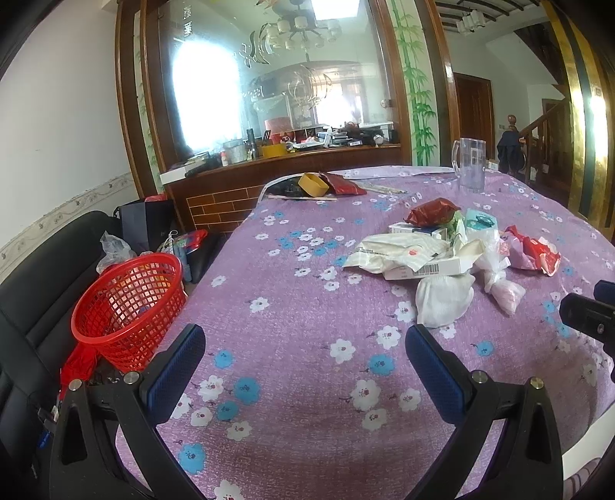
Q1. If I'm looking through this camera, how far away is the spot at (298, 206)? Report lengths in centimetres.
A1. 54.8 centimetres

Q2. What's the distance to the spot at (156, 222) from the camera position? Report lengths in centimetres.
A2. 102.2 centimetres

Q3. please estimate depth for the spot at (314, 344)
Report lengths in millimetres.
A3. 206 millimetres

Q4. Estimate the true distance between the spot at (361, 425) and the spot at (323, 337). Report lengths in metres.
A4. 0.094 metres

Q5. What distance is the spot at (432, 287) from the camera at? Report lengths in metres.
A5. 0.183 metres

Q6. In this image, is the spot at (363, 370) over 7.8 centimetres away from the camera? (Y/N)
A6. Y

